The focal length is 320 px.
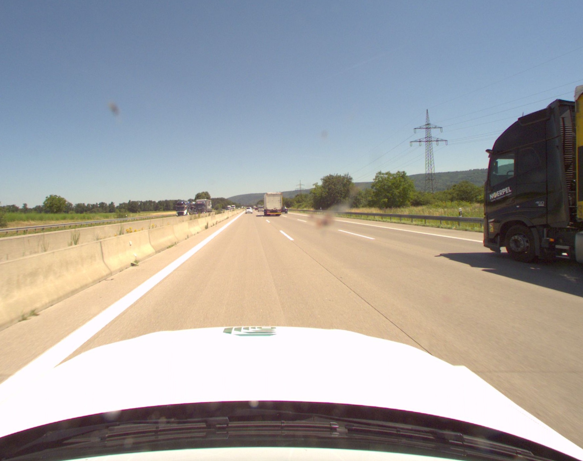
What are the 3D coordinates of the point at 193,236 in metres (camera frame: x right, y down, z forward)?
(-5.34, 0.33, 16.96)

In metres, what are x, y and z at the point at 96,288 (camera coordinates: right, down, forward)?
(-3.79, 1.12, 5.91)

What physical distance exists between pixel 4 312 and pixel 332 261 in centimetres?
725

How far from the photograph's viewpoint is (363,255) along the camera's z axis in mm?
10374

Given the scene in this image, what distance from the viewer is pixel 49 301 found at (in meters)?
4.78

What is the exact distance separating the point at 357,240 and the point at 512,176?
6.37 m

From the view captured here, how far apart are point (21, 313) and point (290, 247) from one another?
8938mm

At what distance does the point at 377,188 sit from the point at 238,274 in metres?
60.9

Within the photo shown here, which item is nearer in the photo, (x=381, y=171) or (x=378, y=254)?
(x=378, y=254)

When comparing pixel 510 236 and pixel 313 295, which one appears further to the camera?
pixel 510 236

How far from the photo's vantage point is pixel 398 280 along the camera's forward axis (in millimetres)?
7004

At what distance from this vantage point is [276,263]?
8.91 m

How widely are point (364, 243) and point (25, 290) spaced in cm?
1148

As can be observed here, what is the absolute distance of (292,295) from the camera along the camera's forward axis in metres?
5.73

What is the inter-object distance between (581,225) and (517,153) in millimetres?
2427

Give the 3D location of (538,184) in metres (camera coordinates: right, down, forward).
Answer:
(5.87, -1.15, 8.77)

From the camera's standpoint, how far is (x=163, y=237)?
39.8 feet

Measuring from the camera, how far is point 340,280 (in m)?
6.89

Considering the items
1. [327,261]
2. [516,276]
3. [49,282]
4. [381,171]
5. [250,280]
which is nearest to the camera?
[49,282]

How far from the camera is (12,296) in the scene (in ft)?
13.8

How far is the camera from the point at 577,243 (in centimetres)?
798

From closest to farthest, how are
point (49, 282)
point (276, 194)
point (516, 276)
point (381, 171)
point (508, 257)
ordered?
point (49, 282) → point (516, 276) → point (508, 257) → point (276, 194) → point (381, 171)

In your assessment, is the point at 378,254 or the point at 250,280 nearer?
the point at 250,280
